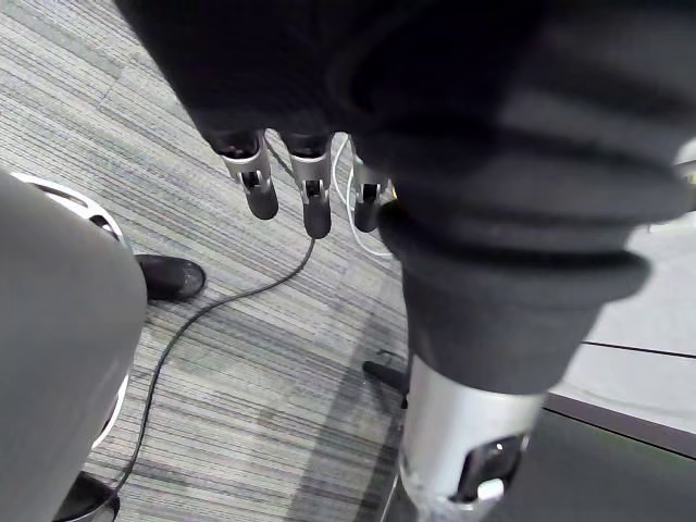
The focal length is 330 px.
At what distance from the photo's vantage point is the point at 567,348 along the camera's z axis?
6.3 centimetres

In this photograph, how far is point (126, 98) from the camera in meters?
0.504

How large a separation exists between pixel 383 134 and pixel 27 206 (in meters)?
0.152

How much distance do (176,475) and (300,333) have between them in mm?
308

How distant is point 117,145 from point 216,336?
13.38 inches

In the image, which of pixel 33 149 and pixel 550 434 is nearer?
pixel 550 434

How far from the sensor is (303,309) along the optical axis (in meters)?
0.644

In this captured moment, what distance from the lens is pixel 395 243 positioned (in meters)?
0.061

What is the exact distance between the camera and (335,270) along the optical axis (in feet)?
2.213

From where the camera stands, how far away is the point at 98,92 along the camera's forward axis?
1.601ft

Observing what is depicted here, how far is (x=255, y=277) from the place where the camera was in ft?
1.986

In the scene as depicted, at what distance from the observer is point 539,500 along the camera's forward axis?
0.890 feet

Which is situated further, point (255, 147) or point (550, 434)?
point (550, 434)

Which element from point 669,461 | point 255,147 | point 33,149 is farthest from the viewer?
point 33,149

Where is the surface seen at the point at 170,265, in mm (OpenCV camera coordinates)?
(-297, -10, 521)

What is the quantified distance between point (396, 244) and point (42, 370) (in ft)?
0.475

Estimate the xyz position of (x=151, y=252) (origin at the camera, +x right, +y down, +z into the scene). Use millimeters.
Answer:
(-324, -31, 517)

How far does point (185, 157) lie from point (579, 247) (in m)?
0.607

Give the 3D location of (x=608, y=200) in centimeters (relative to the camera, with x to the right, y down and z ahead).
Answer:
(3.8, -1.1, 4.8)

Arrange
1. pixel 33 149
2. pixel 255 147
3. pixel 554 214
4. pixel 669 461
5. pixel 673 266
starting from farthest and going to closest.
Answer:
pixel 673 266 > pixel 33 149 > pixel 669 461 > pixel 255 147 > pixel 554 214

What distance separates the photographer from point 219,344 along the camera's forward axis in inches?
22.79

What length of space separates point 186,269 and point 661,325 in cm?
88.8

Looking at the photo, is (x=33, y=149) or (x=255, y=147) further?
(x=33, y=149)
